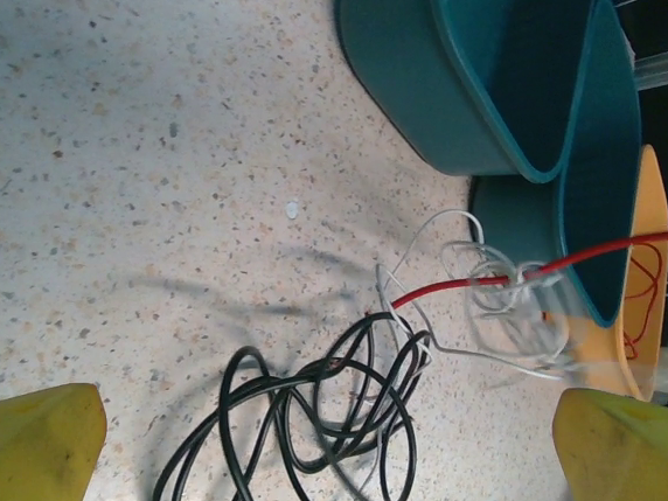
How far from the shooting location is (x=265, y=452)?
7.70 inches

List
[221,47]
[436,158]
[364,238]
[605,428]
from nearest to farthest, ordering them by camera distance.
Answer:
1. [605,428]
2. [221,47]
3. [364,238]
4. [436,158]

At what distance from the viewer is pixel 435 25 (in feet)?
0.600

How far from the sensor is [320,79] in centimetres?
22.1

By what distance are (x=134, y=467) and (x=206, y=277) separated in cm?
7.1

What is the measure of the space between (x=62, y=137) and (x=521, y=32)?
0.333m

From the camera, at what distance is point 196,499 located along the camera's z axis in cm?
17.2

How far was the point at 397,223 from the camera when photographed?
265 mm

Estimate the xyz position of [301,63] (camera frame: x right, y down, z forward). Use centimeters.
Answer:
(-1.5, -8.8, 21.2)

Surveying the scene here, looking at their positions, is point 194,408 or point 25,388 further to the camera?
point 194,408

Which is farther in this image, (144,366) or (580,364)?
(580,364)

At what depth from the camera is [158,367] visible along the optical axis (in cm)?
16.1

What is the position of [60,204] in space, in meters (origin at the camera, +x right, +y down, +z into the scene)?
(-0.086, -0.014, 0.139)

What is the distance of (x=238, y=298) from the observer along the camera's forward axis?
0.187 m

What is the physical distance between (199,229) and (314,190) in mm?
65

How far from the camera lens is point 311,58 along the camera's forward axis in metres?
0.216

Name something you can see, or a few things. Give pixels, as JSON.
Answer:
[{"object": "white cable", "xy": [508, 317]}, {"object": "red cable", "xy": [473, 282]}, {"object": "black cable", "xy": [321, 422]}]

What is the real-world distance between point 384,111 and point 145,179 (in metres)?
0.141
